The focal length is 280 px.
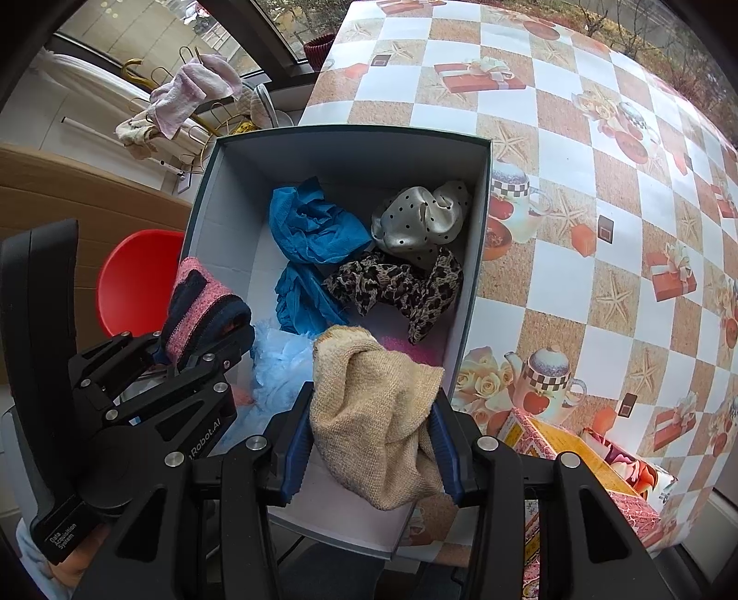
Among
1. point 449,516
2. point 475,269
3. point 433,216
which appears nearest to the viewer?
point 475,269

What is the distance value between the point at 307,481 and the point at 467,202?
274 mm

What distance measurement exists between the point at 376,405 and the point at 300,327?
0.499 ft

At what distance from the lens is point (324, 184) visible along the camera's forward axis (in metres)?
0.255

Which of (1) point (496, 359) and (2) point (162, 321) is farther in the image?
(2) point (162, 321)

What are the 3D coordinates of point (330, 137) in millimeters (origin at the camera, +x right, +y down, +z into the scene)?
(-28, -121, 164)

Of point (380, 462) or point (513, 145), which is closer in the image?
point (380, 462)

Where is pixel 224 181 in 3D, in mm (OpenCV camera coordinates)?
(-124, -113, 197)

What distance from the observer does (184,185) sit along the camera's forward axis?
99.4cm

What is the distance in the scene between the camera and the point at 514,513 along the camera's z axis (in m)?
0.047

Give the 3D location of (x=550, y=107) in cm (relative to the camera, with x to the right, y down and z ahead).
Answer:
(19.5, -22.6, 20.0)

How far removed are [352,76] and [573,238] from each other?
0.981ft

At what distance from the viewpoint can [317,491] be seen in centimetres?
21.7

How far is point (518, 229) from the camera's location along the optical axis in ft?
0.719

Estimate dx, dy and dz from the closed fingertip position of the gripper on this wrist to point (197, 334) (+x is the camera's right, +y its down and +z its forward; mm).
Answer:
(-98, -26, 8)

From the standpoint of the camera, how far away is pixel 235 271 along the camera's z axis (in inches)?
9.66

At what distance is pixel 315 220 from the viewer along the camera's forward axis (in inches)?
7.84

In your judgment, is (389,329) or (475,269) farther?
(389,329)

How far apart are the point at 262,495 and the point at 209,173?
221 mm

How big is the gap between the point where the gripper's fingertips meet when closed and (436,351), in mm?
107

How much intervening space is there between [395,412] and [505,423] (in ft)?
0.595

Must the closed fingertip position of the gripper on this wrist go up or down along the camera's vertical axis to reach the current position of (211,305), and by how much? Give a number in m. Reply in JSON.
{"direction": "up", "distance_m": 0.042}

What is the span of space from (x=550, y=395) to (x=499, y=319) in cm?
8.7

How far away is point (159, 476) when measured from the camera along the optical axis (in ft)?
0.172

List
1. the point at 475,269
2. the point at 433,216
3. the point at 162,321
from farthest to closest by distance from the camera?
the point at 162,321 > the point at 433,216 > the point at 475,269

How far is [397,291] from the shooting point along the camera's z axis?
18.6 cm

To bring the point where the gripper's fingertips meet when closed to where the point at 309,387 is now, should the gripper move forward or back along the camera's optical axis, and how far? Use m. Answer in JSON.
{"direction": "back", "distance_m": 0.023}
